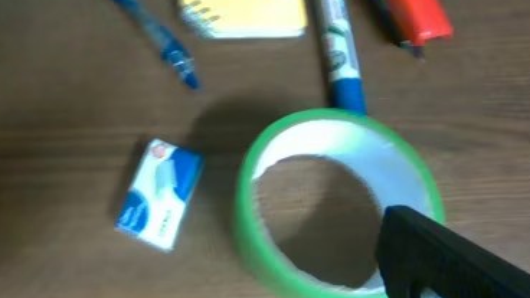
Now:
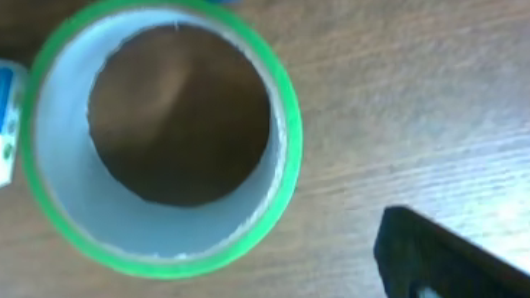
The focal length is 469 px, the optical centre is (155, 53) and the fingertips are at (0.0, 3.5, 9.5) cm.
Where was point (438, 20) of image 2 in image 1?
[498, 186]
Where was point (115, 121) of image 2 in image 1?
[267, 217]
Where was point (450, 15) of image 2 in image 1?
[506, 184]
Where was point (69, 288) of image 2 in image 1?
out of view
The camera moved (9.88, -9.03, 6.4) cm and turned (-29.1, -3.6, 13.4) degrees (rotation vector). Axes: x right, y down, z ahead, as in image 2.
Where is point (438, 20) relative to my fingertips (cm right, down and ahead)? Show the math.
Same point in image 1: (498, 186)
Lens distortion: small
Without the rotation = (498, 186) rotated by (29.1, 3.6, -13.4) degrees = (552, -150)
Disparity in y = -150 - 20 = -170 px
Pixels from centre = -150 - 53 = -203 px
Depth = (focal length * move down - pixels from centre * move ahead) / disparity = (469 * (-9.03) - (-203) * 6.4) / (-170) = (-4235.07 - (-1299.2)) / (-170) = -2935.87 / (-170) = 17.3 cm
Right of the camera = (x - centre x) * depth / focal length = (438 - 155) * 17.3 / 469 = 10.4 cm
Down from the camera = (y - centre y) * depth / focal length = (20 - 53) * 17.3 / 469 = -1.2 cm
Offset = (right, down, depth) - fingertips = (10.4, -1.2, 17.3) - (0.0, 3.5, 9.5) = (10.4, -4.7, 7.8) cm
Between the fingers? no
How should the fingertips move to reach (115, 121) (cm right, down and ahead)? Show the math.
Same point in image 1: (267, 217)
Lens distortion: small
Without the rotation = (267, 217) rotated by (29.1, 3.6, -13.4) degrees = (302, -59)
Disparity in x = 302 - 115 = 187 px
Pixels from centre = 302 - 155 = 147 px
Depth = (focal length * move right - pixels from centre * move ahead) / disparity = (469 * 9.88 - 147 * 6.4) / 187 = (4633.72 - 940.8) / 187 = 3692.92 / 187 = 19.7 cm
Right of the camera = (x - centre x) * depth / focal length = (115 - 155) * 19.7 / 469 = -1.7 cm
Down from the camera = (y - centre y) * depth / focal length = (121 - 53) * 19.7 / 469 = 2.9 cm
Offset = (right, down, depth) - fingertips = (-1.7, 2.9, 19.7) - (0.0, 3.5, 9.5) = (-1.7, -0.6, 10.2) cm
Between the fingers? no
